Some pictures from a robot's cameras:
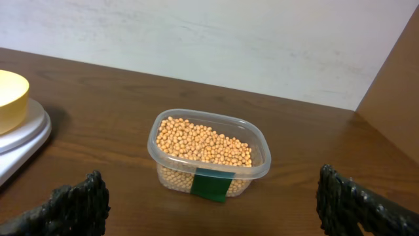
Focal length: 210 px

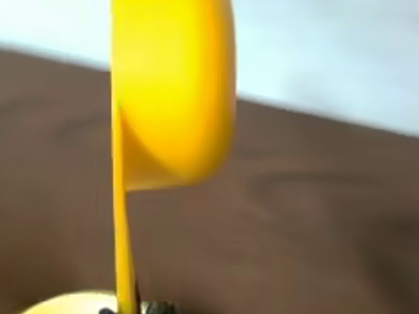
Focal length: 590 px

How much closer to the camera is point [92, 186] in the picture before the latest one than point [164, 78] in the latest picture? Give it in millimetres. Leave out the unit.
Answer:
25
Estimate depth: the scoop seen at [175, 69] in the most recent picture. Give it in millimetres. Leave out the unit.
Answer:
113
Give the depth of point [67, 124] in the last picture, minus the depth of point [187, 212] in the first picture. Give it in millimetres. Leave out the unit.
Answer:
306
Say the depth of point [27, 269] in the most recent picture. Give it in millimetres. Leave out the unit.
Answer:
450
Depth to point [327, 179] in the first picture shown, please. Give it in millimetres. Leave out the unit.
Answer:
84
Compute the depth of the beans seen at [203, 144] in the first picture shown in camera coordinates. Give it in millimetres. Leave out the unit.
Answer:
297
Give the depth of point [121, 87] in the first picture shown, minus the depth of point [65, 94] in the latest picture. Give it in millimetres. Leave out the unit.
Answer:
-108
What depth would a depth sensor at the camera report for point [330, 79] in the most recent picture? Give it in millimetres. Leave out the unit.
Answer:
527
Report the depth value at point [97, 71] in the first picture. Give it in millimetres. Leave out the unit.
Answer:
546
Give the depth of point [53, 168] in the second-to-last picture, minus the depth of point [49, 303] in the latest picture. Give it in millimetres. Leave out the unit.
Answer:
-55
